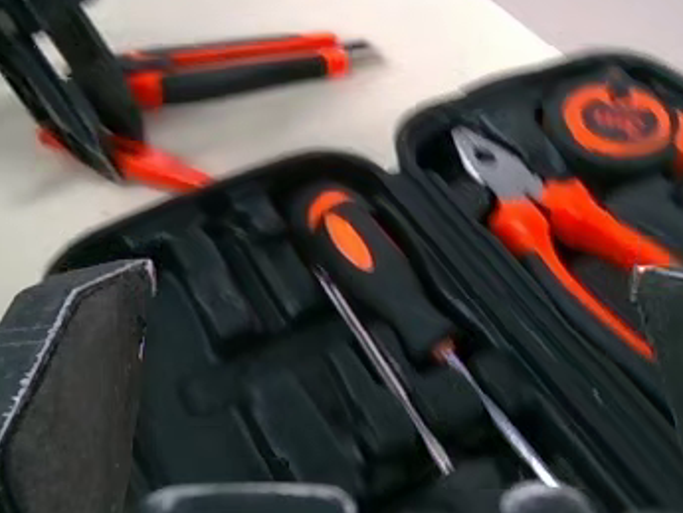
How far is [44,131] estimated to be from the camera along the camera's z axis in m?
0.36

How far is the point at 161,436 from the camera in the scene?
251 millimetres

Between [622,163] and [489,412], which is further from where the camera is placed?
[622,163]

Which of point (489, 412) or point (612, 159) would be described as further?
point (612, 159)

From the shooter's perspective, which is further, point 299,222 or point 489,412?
point 299,222

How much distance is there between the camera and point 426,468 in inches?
9.39

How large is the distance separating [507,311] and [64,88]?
0.21 metres

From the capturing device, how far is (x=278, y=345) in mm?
277

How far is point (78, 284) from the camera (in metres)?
0.08

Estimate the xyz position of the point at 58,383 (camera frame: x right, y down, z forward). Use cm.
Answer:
(-2.4, 1.1, 6.8)

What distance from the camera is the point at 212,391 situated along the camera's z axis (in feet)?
0.87

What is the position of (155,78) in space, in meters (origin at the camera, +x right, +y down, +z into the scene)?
(-0.088, -0.084, 0.370)

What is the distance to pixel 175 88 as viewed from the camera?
36.9 cm

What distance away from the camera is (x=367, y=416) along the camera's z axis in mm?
245

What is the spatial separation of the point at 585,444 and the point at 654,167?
0.435 ft

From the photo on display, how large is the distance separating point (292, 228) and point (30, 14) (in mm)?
141

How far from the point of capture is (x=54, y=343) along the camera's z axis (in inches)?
2.74

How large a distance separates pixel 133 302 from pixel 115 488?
0.02 metres

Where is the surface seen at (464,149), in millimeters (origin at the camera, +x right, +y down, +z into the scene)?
(51, -45, 327)

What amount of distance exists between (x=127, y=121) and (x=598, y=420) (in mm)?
236

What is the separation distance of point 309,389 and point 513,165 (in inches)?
5.16
